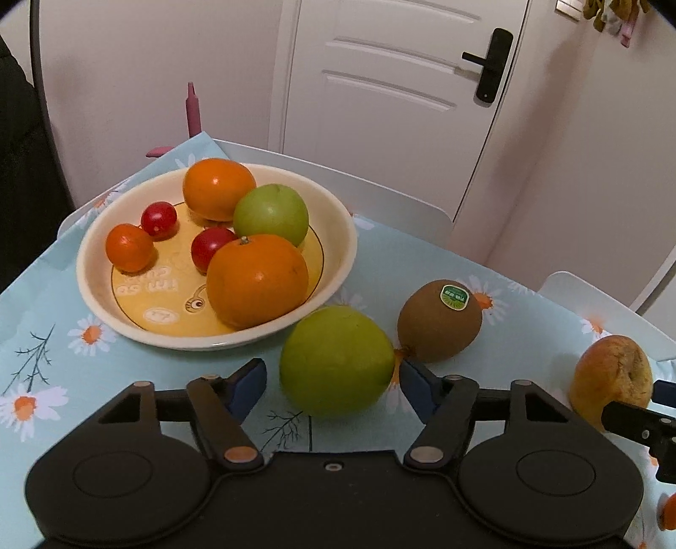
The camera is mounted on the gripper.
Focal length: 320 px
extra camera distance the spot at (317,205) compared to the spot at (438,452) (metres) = 0.189
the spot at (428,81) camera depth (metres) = 0.836
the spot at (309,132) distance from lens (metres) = 1.128
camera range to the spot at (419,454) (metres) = 0.060
